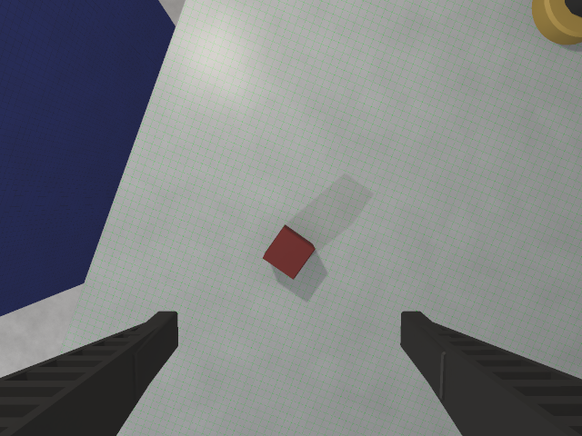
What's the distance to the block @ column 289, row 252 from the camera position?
323 mm
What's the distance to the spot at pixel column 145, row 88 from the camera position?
814 mm
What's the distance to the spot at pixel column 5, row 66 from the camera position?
457 mm
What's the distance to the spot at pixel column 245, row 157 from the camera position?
359 mm
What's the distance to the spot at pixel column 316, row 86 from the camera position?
355 mm
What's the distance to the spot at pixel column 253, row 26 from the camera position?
351 mm
